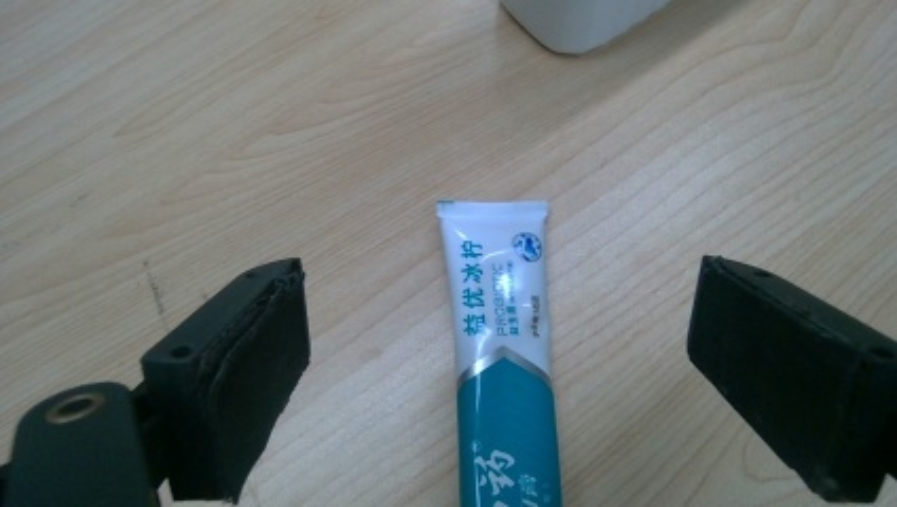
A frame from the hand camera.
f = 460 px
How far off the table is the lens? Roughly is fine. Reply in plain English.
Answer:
The camera is 18 centimetres above the table.
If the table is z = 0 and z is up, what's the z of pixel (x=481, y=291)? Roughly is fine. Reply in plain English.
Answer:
Relative to the table, the height of pixel (x=481, y=291) is 2 centimetres.
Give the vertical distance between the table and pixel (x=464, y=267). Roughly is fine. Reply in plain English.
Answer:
Relative to the table, the height of pixel (x=464, y=267) is 2 centimetres.
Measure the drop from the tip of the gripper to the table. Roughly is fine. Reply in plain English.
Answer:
To bring its tips level with the table, the hand must descend 7 centimetres.
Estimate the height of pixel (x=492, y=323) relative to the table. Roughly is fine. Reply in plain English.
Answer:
Pixel (x=492, y=323) is 2 centimetres above the table.
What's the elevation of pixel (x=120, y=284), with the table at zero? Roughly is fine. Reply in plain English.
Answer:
Pixel (x=120, y=284) is 0 centimetres above the table.
